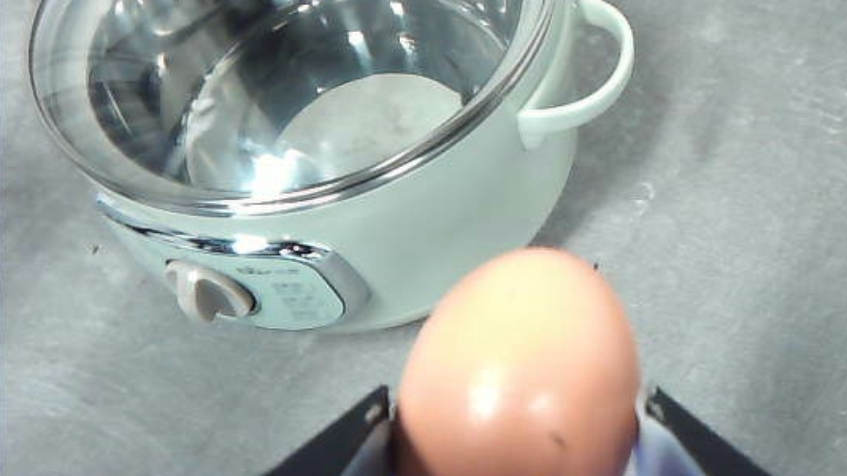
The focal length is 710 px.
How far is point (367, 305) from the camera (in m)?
0.333
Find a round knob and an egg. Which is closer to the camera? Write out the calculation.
Round knob: at (205, 292), depth ≈ 30.7 cm
Egg: at (514, 435), depth ≈ 10.6 cm
Depths: 10.6 < 30.7
Closer to the camera: egg
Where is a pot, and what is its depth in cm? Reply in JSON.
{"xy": [314, 142], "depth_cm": 41.4}
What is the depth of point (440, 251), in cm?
32.1
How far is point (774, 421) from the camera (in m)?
0.345
